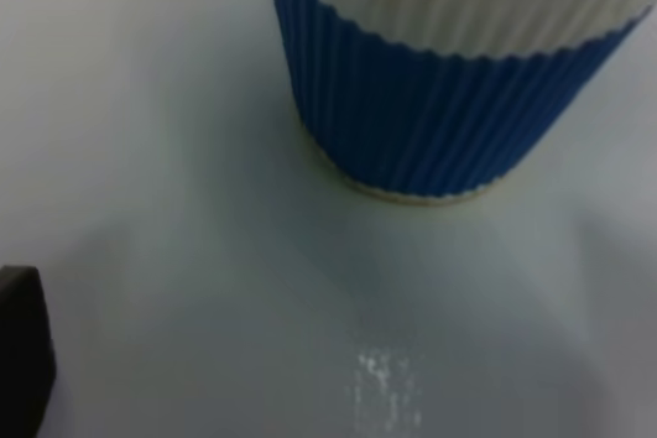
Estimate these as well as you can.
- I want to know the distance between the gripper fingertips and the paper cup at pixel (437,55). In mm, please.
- 45 millimeters
